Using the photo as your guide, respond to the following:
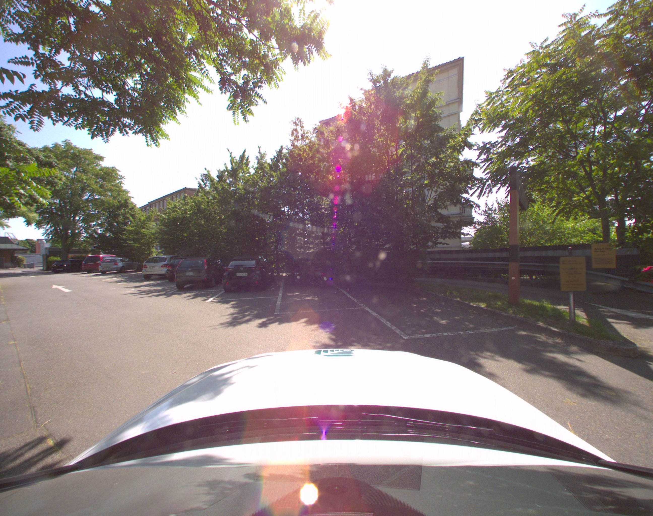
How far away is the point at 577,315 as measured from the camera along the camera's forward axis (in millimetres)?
4706

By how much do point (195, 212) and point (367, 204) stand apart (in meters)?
16.2

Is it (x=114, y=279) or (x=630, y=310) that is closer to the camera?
(x=630, y=310)

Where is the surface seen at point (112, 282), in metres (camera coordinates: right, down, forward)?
(-13.55, 1.60, 15.16)

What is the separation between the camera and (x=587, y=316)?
4.65m

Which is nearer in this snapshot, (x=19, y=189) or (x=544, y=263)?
(x=19, y=189)

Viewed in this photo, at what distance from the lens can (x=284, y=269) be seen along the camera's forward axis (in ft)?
46.8

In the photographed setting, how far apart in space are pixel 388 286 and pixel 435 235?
2738mm

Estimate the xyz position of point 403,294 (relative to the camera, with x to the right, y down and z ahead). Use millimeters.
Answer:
(2539, 1301, 8528)

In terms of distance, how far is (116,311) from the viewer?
7415 mm

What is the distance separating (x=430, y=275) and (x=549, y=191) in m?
7.13

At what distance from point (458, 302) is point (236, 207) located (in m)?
13.9

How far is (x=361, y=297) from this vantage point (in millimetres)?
8208

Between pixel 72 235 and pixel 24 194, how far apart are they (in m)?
38.1

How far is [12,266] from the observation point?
138 ft

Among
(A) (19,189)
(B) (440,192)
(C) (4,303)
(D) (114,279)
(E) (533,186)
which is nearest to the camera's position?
(A) (19,189)

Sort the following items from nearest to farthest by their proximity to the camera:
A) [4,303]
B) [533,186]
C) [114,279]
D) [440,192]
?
[440,192] < [4,303] < [533,186] < [114,279]

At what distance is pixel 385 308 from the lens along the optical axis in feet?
21.6

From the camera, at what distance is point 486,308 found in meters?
5.75

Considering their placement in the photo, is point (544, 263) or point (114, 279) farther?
point (114, 279)

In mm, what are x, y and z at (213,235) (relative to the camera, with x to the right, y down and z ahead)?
(-7716, -1356, 15997)

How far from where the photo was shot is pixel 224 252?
660 inches

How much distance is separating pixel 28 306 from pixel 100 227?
33.9 meters
